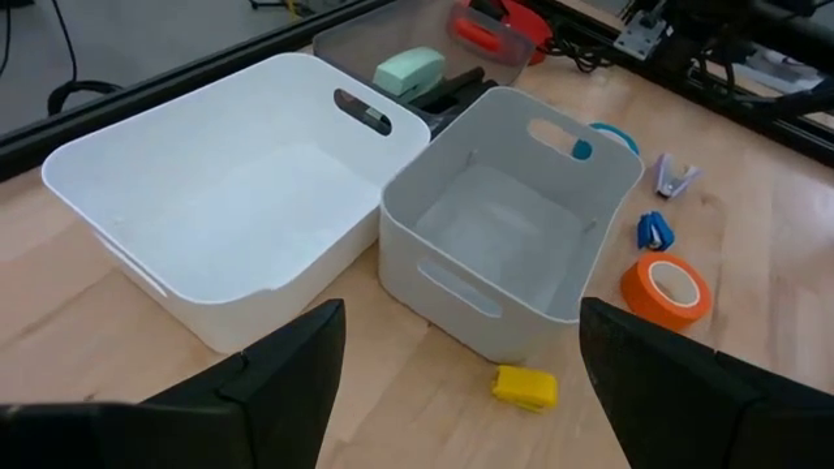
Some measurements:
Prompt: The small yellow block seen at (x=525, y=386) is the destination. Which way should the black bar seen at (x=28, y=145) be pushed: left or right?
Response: right

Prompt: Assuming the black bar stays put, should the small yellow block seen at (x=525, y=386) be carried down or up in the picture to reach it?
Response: up

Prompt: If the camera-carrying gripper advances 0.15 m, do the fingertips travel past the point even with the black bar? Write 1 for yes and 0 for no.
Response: 0

